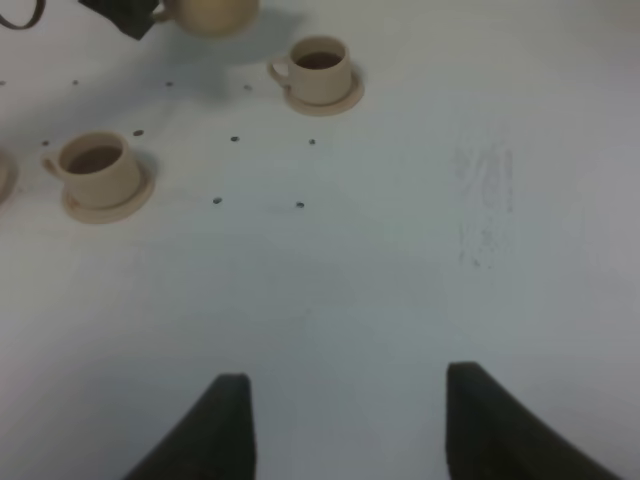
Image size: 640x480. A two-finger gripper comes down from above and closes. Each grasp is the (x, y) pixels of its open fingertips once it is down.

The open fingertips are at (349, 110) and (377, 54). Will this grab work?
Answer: No

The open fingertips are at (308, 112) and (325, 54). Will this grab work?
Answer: Yes

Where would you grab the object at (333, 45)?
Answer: [[275, 85], [356, 96]]

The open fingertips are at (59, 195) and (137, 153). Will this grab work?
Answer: Yes

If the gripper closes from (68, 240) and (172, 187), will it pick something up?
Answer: No

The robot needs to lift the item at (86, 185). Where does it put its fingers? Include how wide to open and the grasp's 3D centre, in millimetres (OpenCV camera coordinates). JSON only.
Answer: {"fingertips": [[57, 204], [153, 159]], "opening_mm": 72, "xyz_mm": [-153, -30, 363]}

